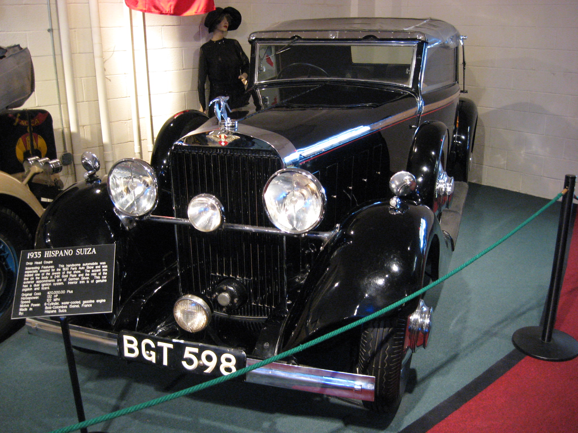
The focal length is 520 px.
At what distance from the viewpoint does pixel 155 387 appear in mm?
2447

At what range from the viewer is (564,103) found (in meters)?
4.78

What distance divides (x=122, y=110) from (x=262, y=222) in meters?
3.15

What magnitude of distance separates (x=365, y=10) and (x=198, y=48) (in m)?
2.36

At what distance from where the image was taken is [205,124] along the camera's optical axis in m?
2.46

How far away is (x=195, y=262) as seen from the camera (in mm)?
2393

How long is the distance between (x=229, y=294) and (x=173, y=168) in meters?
0.61

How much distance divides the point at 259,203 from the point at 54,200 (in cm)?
108

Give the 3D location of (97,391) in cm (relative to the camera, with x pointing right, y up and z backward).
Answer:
(-89, -82, -242)

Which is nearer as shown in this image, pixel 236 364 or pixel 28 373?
pixel 236 364

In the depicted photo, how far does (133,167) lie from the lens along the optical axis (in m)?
2.29

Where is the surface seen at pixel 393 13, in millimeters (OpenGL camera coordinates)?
(1239, 2409, -6160)

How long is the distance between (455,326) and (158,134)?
214cm

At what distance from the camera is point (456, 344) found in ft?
9.10

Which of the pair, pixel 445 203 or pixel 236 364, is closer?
pixel 236 364

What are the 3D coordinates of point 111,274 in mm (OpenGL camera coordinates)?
(-640, -209, -1879)

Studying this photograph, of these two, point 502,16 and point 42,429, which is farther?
point 502,16

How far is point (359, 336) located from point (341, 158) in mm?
921

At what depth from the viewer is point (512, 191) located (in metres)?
5.31

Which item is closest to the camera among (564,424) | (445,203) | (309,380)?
(309,380)

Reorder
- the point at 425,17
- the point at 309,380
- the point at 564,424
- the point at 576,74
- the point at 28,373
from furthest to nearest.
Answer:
1. the point at 425,17
2. the point at 576,74
3. the point at 28,373
4. the point at 564,424
5. the point at 309,380

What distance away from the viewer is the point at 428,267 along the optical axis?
274cm

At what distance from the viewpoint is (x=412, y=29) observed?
3.29 meters
